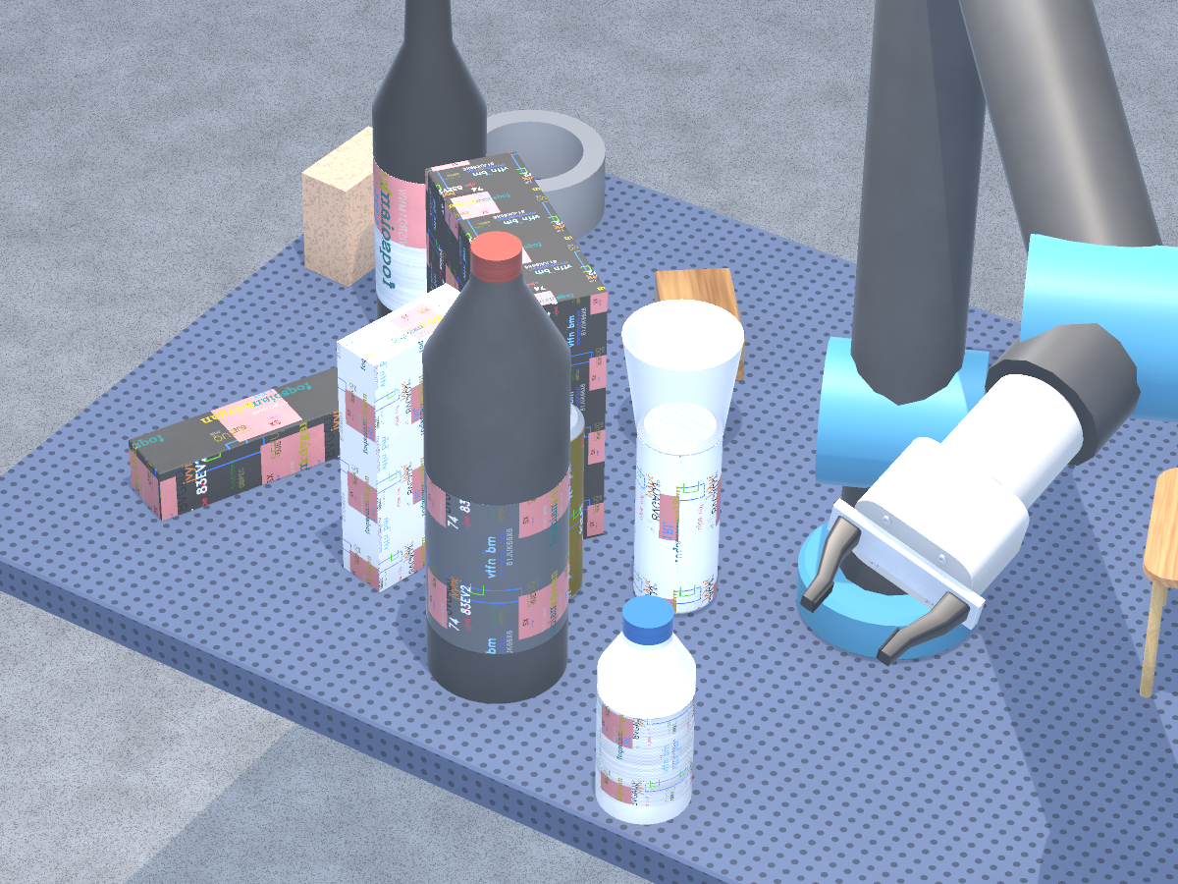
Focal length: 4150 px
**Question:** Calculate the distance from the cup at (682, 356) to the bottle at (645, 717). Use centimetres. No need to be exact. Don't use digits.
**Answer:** forty-one centimetres

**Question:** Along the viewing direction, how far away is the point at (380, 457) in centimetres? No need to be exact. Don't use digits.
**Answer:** two hundred fifty-seven centimetres

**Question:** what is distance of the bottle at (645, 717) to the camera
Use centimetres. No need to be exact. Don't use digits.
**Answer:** two hundred forty-two centimetres

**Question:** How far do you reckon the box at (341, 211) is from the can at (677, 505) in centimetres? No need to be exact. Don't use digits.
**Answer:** forty-three centimetres

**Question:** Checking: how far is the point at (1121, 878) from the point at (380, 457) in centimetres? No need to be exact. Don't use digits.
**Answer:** fifty-two centimetres

